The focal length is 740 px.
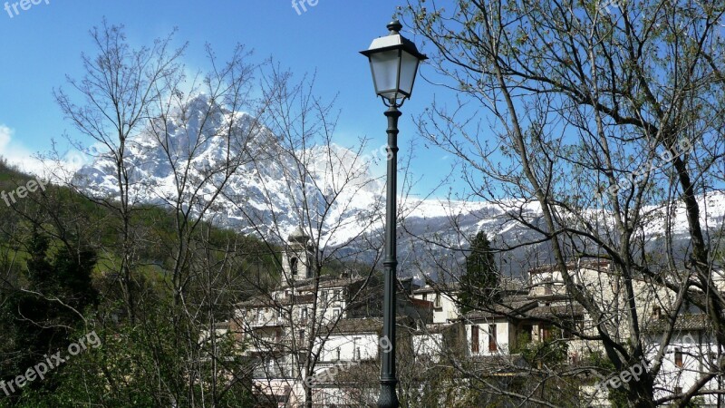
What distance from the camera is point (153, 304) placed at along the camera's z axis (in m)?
11.3

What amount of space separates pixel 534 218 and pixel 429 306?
5728 mm

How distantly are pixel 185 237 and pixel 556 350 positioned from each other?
531 cm

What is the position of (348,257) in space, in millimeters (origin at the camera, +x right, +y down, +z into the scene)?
(-170, 641, 8922)

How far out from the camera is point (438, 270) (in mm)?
7391

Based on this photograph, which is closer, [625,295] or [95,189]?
[625,295]

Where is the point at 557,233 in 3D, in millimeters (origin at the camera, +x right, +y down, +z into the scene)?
(1683, 254, 6355)

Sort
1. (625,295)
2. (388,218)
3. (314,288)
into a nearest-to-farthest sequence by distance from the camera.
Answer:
1. (388,218)
2. (625,295)
3. (314,288)

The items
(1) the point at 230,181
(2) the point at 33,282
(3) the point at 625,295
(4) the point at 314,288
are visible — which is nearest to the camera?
(3) the point at 625,295

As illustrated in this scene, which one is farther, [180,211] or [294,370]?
[180,211]

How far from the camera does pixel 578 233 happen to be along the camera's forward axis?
6.26 meters

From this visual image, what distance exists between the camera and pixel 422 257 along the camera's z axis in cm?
738

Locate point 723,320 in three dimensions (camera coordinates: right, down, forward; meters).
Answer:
(3.54, 1.14, 7.23)

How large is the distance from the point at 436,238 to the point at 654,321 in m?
2.66

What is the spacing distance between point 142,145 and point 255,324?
6867 mm

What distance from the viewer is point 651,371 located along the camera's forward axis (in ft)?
20.6

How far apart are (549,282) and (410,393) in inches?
192

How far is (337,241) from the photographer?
934 centimetres

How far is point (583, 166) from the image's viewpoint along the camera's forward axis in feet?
23.6

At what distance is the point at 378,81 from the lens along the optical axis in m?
4.90

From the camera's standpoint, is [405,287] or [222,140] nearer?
[405,287]

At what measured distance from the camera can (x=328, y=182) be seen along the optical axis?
8727 millimetres

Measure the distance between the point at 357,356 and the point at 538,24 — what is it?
7999 mm
